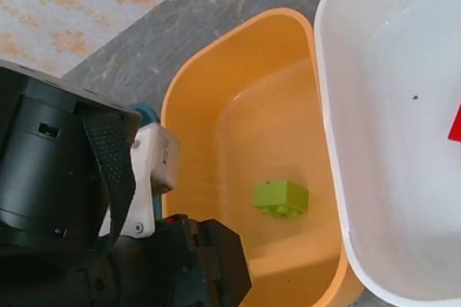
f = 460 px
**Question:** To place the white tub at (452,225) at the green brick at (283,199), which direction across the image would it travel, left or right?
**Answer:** Left

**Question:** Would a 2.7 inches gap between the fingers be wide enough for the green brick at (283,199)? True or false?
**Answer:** True

